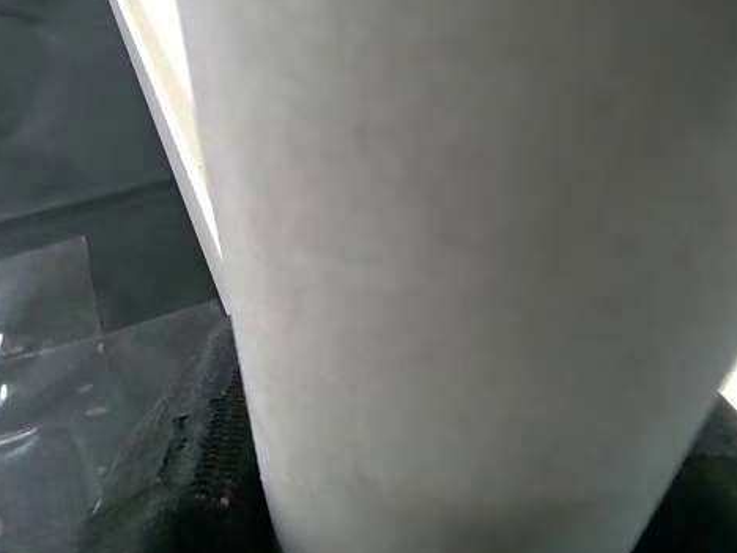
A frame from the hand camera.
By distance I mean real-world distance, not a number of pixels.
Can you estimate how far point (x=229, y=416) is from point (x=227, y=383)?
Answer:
4 mm.
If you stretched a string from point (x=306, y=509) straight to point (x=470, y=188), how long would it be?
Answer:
34 mm.
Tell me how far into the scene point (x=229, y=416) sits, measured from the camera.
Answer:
67 mm.
